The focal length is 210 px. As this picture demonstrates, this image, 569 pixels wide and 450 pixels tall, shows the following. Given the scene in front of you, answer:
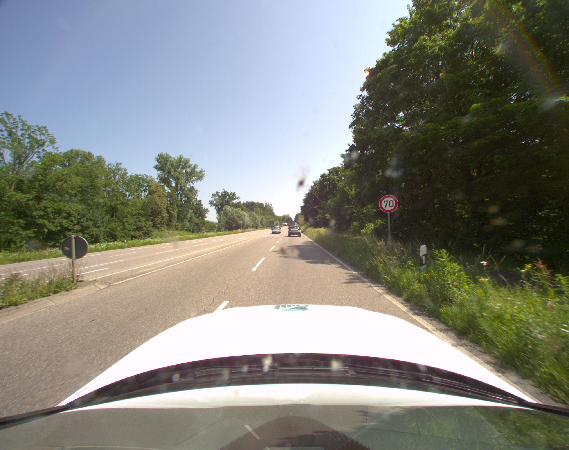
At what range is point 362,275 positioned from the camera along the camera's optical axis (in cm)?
658

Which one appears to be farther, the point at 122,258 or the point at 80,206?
the point at 80,206

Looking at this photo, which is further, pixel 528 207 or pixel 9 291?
pixel 528 207

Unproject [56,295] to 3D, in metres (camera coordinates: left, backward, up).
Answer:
(5.02, -4.61, -1.54)

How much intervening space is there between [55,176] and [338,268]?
3671cm

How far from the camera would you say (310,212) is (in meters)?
78.4

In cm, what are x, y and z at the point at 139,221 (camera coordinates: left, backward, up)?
(3162, -4503, 40)

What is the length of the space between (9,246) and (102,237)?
1099 cm

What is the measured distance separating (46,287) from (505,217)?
54.2 feet

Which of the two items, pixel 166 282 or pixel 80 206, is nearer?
pixel 166 282

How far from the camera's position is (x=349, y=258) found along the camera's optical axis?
876 centimetres

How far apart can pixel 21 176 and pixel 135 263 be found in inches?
1112

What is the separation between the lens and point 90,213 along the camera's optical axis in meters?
32.2

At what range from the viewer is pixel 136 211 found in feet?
144

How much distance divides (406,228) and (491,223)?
763 cm

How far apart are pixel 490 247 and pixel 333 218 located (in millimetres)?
36991

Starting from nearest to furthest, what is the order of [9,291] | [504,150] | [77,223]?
[9,291], [504,150], [77,223]

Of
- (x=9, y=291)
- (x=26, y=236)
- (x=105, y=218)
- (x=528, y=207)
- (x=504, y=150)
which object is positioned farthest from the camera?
(x=105, y=218)

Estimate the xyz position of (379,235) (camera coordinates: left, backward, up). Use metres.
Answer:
(-9.73, -22.70, -1.28)

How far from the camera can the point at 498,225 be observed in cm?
1018

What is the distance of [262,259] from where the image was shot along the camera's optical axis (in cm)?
1012

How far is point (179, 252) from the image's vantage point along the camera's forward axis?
49.8 ft

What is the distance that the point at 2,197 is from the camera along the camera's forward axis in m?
26.6
